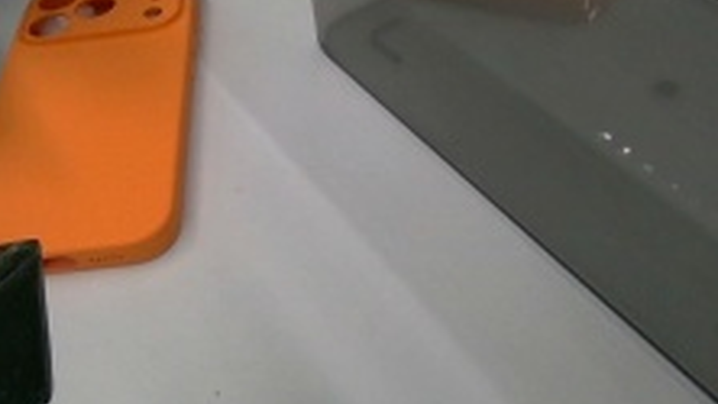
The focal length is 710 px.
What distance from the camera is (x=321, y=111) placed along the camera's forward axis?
0.258m

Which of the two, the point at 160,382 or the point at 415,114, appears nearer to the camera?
the point at 160,382

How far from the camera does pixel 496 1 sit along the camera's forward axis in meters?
0.171

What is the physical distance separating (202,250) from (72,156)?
0.059 meters

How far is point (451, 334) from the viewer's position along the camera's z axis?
0.195 meters

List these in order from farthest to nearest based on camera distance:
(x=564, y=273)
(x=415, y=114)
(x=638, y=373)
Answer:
(x=415, y=114) > (x=564, y=273) > (x=638, y=373)

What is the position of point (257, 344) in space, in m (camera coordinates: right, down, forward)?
(-0.029, 0.040, 0.197)

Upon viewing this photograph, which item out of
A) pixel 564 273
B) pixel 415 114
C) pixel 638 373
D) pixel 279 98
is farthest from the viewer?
pixel 279 98

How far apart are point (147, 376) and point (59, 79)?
0.428 feet

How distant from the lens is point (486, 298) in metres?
0.202

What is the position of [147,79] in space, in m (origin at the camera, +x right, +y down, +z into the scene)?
(-0.079, -0.046, 0.258)

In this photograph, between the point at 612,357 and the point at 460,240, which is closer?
the point at 612,357

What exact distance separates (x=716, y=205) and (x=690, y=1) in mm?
43

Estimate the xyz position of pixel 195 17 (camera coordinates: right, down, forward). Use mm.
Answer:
(-68, -77, 290)

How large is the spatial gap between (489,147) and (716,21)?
88mm

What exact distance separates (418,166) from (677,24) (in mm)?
115

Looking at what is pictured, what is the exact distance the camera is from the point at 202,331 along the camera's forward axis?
0.201 metres

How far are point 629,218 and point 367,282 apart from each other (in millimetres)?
75

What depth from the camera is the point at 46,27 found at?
289mm

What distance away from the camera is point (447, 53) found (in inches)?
7.92

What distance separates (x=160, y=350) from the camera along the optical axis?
0.197 meters

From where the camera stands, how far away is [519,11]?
0.546ft

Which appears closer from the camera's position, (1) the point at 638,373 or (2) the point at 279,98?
(1) the point at 638,373
